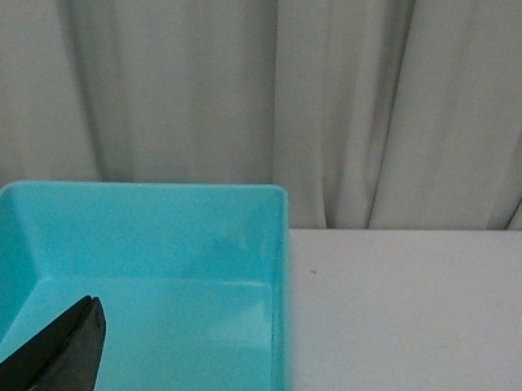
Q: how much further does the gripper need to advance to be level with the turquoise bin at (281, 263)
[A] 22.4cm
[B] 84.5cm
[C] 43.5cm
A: [A] 22.4cm
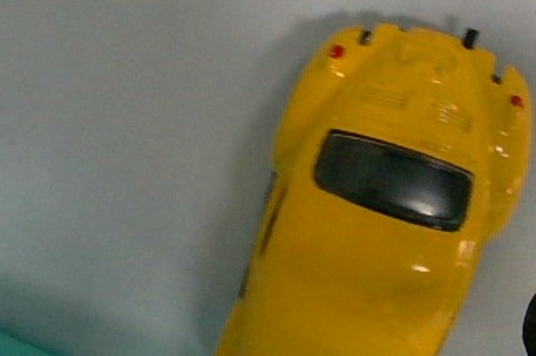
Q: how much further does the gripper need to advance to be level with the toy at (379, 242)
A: 1.0cm
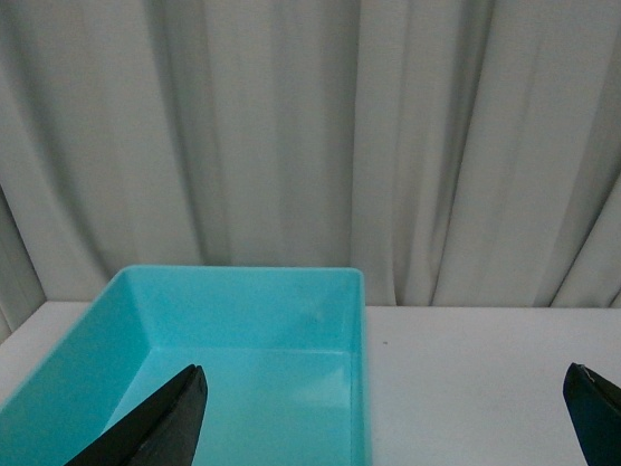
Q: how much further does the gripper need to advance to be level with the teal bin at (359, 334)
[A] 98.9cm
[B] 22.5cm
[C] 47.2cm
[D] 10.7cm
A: [B] 22.5cm
